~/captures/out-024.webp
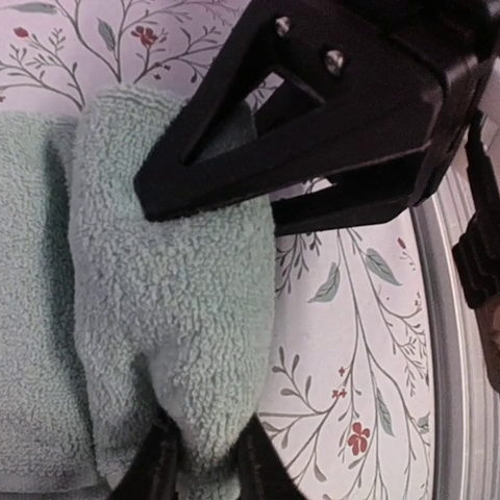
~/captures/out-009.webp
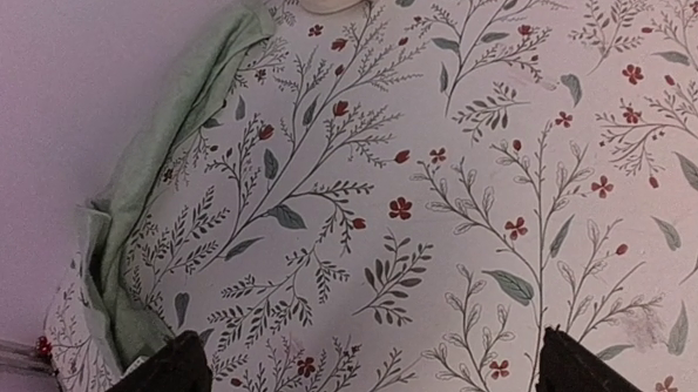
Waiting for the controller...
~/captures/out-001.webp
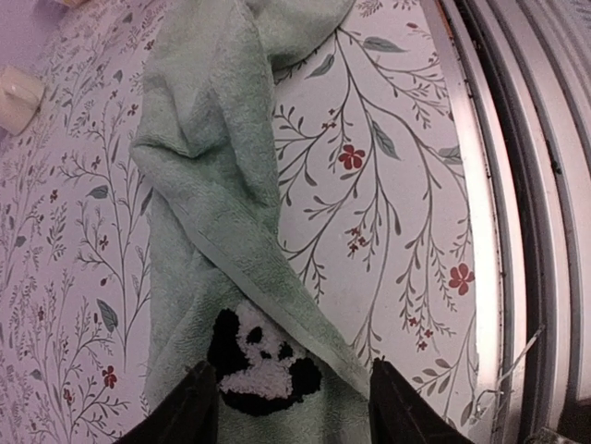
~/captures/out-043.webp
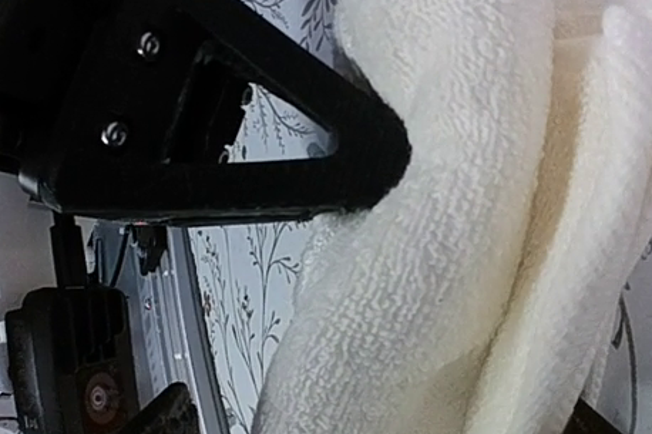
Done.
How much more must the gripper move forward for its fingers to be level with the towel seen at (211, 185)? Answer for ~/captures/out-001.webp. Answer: 10.6 cm
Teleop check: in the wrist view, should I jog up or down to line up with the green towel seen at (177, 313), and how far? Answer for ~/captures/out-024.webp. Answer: 3.6 cm up
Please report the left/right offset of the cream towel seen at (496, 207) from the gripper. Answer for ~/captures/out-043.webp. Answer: 2.2 cm right
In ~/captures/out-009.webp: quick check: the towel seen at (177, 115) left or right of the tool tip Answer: Left
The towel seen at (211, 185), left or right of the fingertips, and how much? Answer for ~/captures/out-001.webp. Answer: 4.7 cm left
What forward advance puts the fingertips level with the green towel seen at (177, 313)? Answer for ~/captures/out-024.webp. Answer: 0.7 cm
